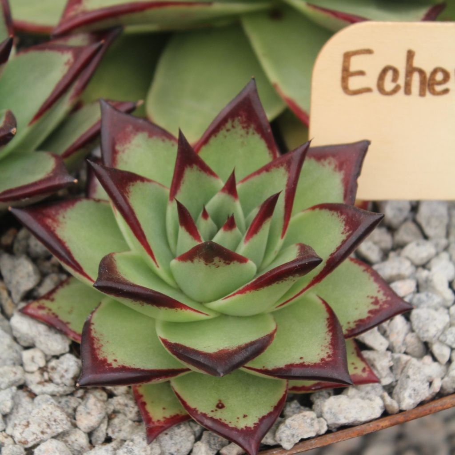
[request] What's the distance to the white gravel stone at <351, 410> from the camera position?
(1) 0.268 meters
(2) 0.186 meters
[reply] 2
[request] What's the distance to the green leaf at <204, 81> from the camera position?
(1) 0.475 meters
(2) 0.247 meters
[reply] 2
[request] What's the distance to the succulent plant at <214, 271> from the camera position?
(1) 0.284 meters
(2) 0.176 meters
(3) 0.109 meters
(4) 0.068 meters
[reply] 2
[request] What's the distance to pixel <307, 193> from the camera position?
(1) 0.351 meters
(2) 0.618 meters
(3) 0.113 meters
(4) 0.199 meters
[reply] 4
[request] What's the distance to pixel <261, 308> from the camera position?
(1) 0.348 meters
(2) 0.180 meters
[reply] 2
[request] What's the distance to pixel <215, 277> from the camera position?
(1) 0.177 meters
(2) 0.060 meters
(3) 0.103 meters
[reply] 1
